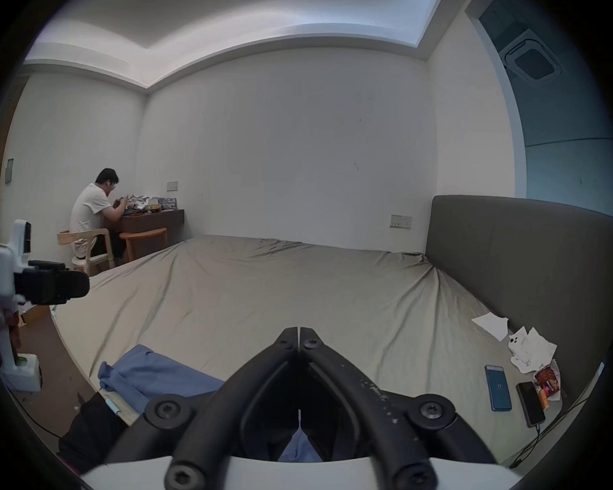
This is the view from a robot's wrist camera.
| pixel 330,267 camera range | 41.7 in |
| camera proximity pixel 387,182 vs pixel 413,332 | pixel 413,332 |
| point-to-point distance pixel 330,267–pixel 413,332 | 23.9 in |
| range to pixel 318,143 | 53.3 in |
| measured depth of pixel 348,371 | 2.5 in |
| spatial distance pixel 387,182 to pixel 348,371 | 59.5 in |
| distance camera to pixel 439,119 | 42.7 in |
